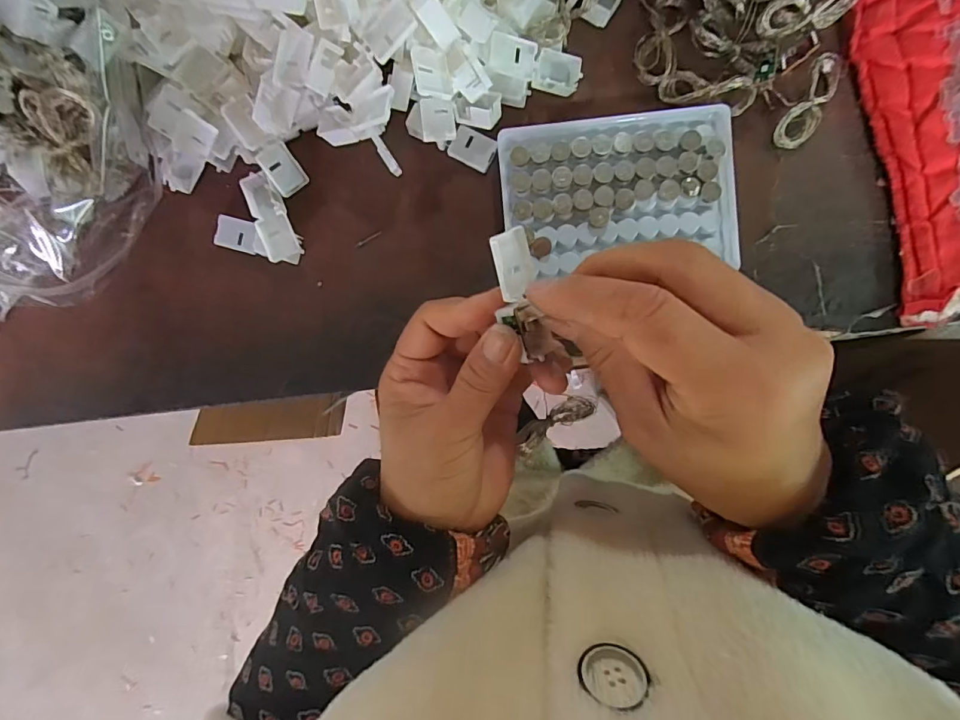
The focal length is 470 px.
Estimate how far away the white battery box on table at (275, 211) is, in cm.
28.7
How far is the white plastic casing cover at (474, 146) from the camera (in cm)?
28.4
